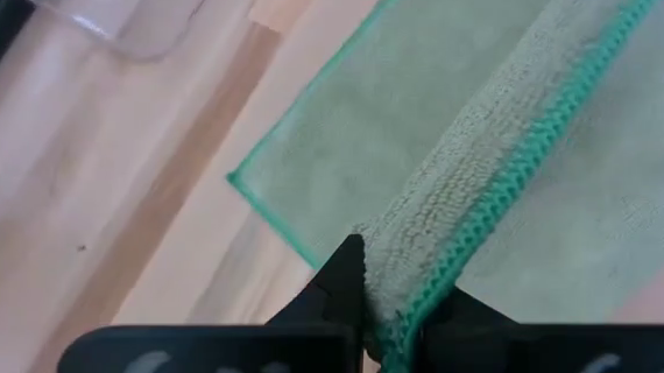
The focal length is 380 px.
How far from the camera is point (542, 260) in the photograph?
189mm

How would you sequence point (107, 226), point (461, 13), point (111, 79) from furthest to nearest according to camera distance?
point (111, 79) → point (107, 226) → point (461, 13)

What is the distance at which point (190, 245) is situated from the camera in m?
0.234

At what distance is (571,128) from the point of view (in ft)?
0.653

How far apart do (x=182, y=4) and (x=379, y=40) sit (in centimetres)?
15.2

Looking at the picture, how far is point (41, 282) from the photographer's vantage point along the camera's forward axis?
0.826 ft

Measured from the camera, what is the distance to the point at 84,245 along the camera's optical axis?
0.822 feet

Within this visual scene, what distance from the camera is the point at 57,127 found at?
277 mm

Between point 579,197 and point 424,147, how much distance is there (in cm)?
8.2

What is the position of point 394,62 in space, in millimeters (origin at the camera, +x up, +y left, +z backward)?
(75, -38, -229)

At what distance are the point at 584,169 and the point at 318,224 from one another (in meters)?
0.143

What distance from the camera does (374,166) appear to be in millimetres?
218

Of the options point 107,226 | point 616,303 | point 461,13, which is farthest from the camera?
point 107,226

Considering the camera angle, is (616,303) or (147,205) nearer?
(616,303)

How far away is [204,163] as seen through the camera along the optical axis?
243 mm

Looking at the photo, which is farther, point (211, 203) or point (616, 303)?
point (211, 203)

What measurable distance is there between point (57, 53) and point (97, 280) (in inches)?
7.29

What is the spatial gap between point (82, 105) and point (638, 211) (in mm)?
356

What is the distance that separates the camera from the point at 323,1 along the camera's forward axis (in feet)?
0.815

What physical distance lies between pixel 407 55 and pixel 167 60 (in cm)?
16.9

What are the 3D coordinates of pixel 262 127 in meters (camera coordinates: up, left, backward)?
(0.037, 0.044, -0.239)

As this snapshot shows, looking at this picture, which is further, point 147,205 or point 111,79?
point 111,79

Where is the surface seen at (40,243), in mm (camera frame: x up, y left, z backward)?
(-40, 204, -259)
